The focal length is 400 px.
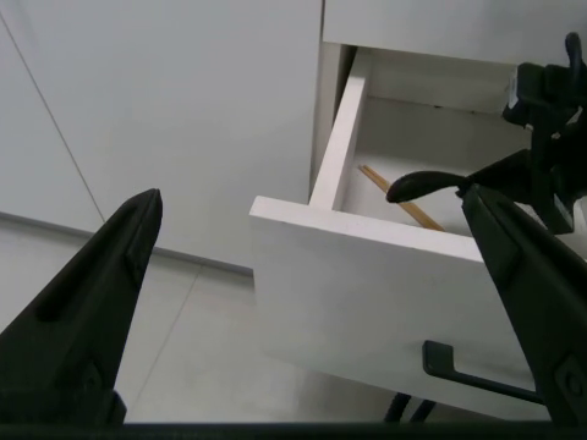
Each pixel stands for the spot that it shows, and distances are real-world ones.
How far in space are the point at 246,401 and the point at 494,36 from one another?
644 mm

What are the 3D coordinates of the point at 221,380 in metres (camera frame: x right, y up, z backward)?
(-0.130, -0.291, -0.715)

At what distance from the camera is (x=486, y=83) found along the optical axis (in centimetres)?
58.3

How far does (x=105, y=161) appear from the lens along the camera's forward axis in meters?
0.613

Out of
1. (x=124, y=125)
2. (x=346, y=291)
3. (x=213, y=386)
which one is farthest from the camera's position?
(x=213, y=386)

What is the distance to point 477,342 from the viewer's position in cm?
29.0

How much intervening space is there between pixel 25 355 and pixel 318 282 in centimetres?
22.8

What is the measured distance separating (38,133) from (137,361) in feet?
1.413

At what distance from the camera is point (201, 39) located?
1.371 feet

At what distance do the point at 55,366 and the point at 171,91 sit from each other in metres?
0.461

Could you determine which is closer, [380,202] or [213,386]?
[380,202]

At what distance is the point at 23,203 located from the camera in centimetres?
79.2

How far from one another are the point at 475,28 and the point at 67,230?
913 millimetres

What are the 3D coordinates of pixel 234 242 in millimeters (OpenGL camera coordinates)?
(-103, -39, -688)

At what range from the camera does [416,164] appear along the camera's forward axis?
55.0 centimetres

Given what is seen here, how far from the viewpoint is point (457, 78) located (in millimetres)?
588

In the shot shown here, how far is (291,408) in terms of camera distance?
687mm

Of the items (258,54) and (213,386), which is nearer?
(258,54)

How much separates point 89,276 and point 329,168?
0.967ft

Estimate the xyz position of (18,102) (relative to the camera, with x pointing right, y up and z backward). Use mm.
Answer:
(-401, 172, -571)

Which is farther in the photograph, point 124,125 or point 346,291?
point 124,125

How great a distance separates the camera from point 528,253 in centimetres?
9.7

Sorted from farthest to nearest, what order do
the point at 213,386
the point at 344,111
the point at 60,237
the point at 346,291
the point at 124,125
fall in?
the point at 60,237
the point at 213,386
the point at 124,125
the point at 344,111
the point at 346,291
